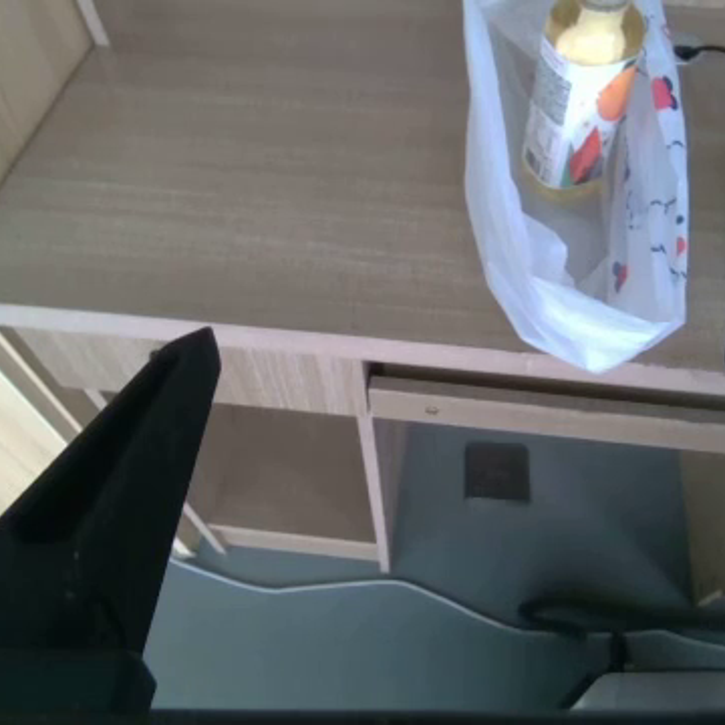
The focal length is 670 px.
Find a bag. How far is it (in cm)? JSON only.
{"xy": [585, 260], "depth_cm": 50.5}
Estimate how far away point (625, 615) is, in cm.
105.3
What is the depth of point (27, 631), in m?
0.072
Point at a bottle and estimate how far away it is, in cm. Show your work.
Position in the image: (595, 29)
Edges: (534, 87), (625, 108)
Size in the image = √((625 − 534)² + (108 − 87)²) = 93 px
Actual size ≈ 6.6 cm
Distance from the camera = focal length × actual size ÷ size in the image = 670 × 6.6 ÷ 93 = 47.5 cm
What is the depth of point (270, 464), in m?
1.063
